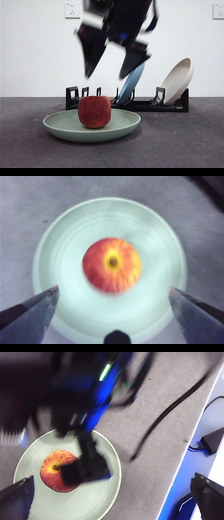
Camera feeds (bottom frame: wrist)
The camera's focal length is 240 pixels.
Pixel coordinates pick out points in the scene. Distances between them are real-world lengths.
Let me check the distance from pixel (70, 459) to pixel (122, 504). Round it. 0.33m
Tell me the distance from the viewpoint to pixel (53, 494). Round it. 0.45m
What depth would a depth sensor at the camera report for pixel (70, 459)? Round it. 0.42m
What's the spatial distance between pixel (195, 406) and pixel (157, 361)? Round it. 0.14m
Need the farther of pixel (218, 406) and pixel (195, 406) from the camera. Pixel (218, 406)
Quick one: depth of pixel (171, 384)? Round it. 0.52m
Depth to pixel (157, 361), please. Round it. 0.54m
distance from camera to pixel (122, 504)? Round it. 0.10m
